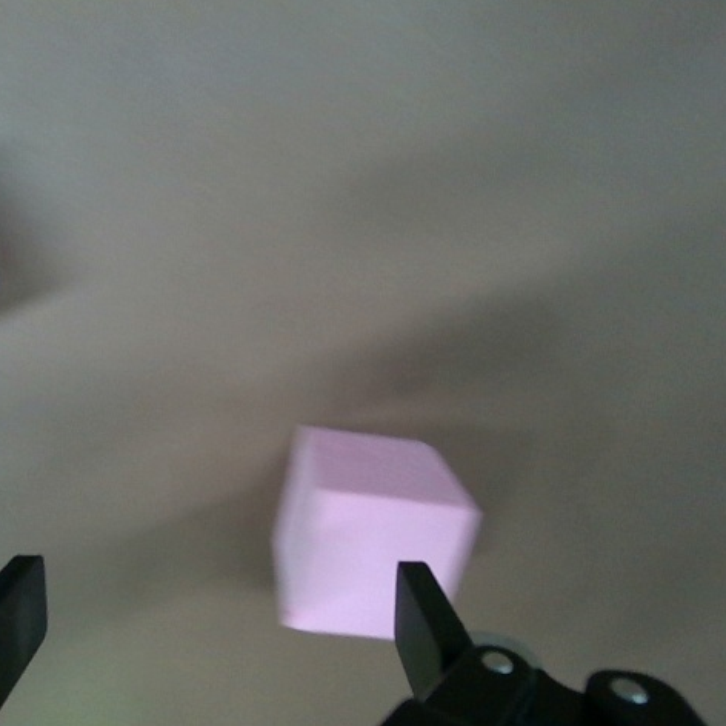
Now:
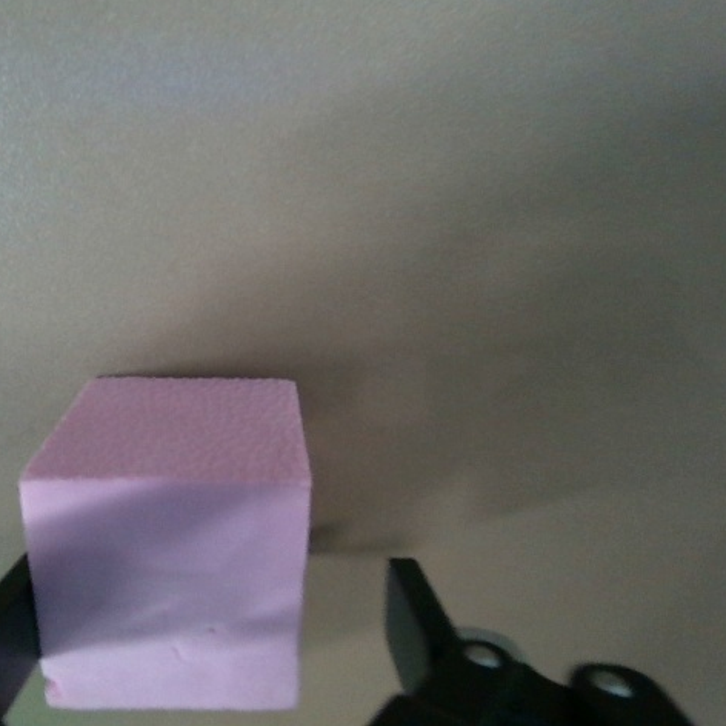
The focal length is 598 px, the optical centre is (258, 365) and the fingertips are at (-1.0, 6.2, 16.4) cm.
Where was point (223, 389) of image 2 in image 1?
[393, 445]
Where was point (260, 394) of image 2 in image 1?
[417, 451]
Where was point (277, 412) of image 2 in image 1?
[434, 465]
